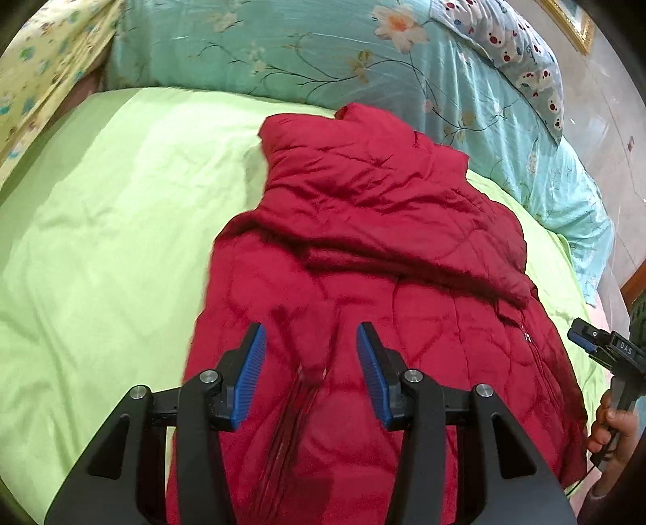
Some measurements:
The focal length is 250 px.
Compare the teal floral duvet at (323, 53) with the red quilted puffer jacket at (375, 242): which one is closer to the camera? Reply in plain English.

Between the teal floral duvet at (323, 53) and the red quilted puffer jacket at (375, 242), the lens is nearest to the red quilted puffer jacket.

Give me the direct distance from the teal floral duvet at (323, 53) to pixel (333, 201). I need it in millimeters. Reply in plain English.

The direct distance between the teal floral duvet at (323, 53) and pixel (333, 201) works out to 325 mm.

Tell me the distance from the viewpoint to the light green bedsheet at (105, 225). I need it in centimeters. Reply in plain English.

The depth of the light green bedsheet at (105, 225) is 19.1 cm.

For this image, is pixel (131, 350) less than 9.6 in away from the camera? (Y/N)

Y

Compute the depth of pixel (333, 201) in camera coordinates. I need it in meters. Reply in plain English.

In camera coordinates, pixel (333, 201) has a depth of 0.217 m.

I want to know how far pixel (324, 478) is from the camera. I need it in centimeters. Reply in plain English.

Relative to the camera, pixel (324, 478) sits at a depth of 11.2 cm.

